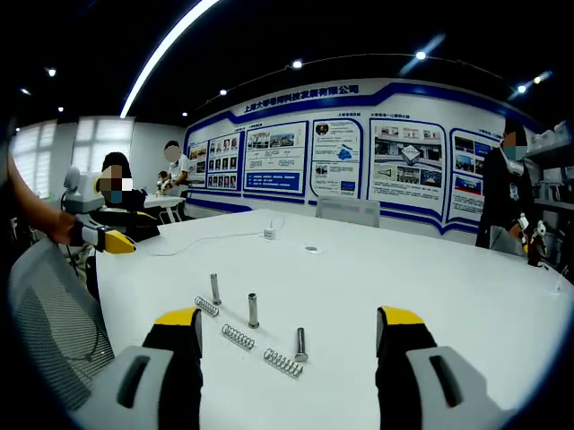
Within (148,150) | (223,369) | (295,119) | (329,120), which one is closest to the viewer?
(223,369)

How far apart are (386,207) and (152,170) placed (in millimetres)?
4730

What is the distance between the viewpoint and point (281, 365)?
18.3 centimetres

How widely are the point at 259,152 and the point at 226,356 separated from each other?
2.966 metres

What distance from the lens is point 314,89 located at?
2182 millimetres

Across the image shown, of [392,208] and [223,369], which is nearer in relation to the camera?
[223,369]

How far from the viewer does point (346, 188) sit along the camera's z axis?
7.286ft

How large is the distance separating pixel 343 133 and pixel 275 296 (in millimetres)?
2270

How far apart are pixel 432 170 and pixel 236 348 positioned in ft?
7.513

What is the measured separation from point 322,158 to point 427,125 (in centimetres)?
142.4

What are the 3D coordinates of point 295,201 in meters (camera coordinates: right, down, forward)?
(0.071, -0.293, 2.641)

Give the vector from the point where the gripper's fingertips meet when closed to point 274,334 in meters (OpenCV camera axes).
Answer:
(-0.027, 0.102, 0.114)

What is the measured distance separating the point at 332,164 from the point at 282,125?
0.985 meters

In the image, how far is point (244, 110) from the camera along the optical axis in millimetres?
2889

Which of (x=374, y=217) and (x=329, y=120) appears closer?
(x=374, y=217)

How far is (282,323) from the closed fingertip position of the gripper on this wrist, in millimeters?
170

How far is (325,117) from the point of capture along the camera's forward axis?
219.1 centimetres

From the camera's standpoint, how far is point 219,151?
11.053ft

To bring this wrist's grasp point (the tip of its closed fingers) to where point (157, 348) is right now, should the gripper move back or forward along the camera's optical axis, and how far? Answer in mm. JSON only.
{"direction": "back", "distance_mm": 51}

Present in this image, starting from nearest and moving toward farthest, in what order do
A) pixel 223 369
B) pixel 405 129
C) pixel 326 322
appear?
pixel 223 369 → pixel 326 322 → pixel 405 129

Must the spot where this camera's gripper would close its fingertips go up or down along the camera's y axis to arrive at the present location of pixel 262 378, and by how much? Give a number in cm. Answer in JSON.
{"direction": "down", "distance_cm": 11.8}

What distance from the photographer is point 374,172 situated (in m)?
1.996

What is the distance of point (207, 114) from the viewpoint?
3463mm

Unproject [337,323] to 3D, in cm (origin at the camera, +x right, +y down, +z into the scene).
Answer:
(7.6, 16.4, 26.7)

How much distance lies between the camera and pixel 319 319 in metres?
0.279

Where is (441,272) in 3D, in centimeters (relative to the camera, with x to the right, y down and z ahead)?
(46.3, 15.6, 42.7)

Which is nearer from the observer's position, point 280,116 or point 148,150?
point 280,116
